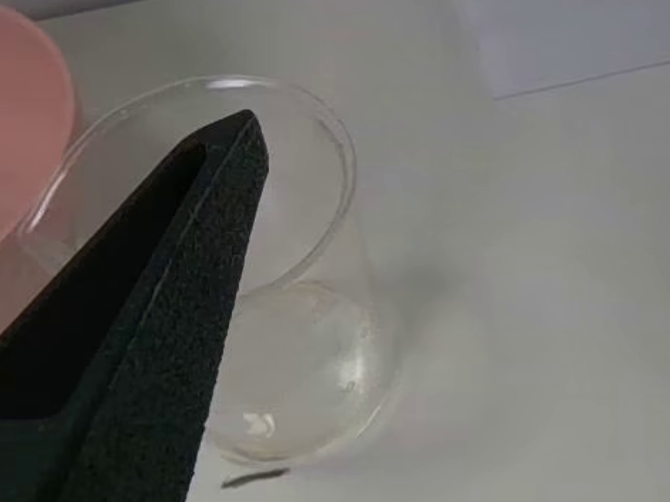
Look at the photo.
real distance pixel (120,238) to pixel (622,100): 324 millimeters
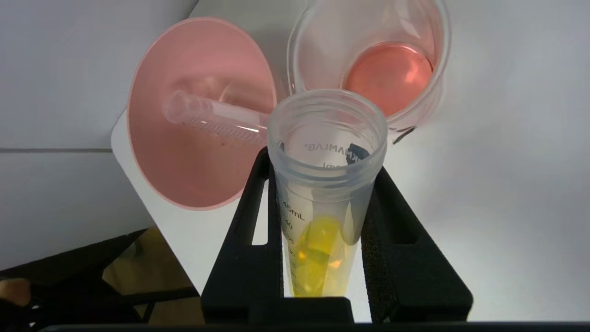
real distance pixel (540,283) to pixel (31,191): 550 millimeters
